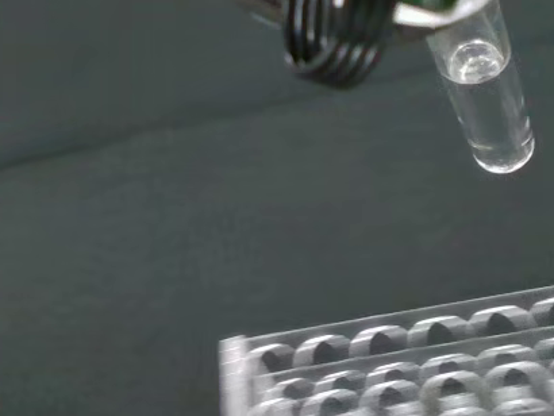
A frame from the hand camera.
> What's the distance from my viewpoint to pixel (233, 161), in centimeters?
51.7 centimeters
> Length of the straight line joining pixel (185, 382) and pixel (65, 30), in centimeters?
33.2 centimeters
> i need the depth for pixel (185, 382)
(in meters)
0.436 meters
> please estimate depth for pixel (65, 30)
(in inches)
25.3 inches
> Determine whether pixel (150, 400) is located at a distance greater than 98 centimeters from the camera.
nope
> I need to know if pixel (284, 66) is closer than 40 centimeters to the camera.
nope
